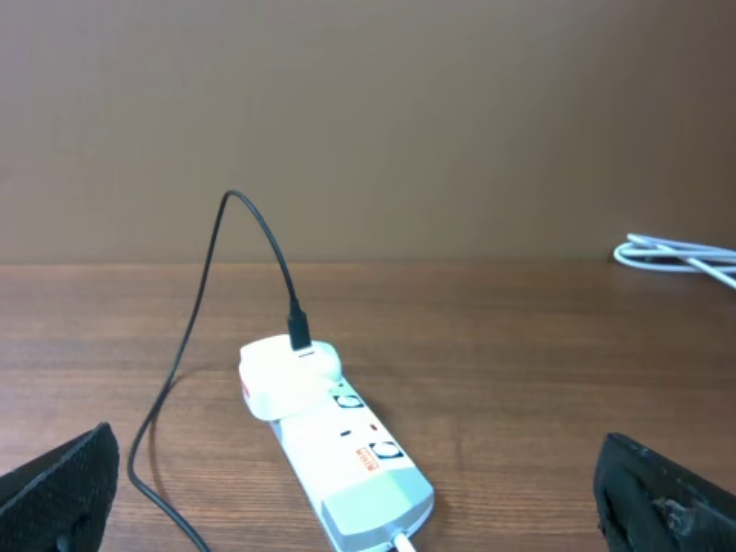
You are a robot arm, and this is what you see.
Query: Estimate depth: the point at x=261, y=69. (in centimetres) Digits only.
Result: 55.0
Query: what is distance of the point at x=40, y=319 to the camera
(in centimetres) Digits only.
Result: 51.7
Query: Looking at this photo, what's the depth of the point at x=385, y=177 in centimetres? Digits only.
Result: 60.3
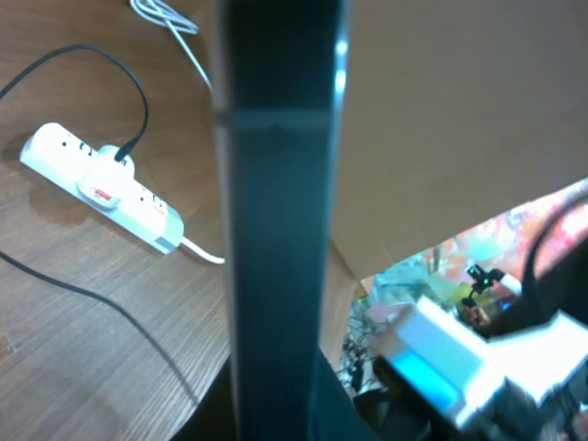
Query: Estimate depth: the point at x=4, y=415. (in centimetres) Digits only.
Result: 29.4
Query: what is distance of the point at x=504, y=67 to the camera
(in centimetres) Digits only.
Result: 81.3
Query: Looking at this photo, what's the depth of the point at x=300, y=289 in centimetres? Digits only.
Result: 5.3
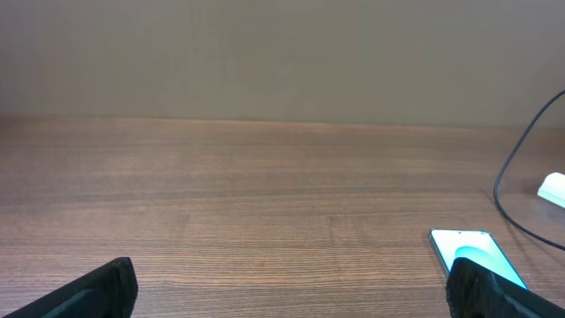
Query: Estimate depth: the point at x=94, y=192. (in centimetres) Digits only.
Result: 41.4
Query: what is distance of the point at x=110, y=214 to the camera
(in centimetres) Digits only.
Result: 37.8
Query: Looking at this photo, what's the depth of the point at x=469, y=226 in centimetres? Digits only.
Result: 38.0
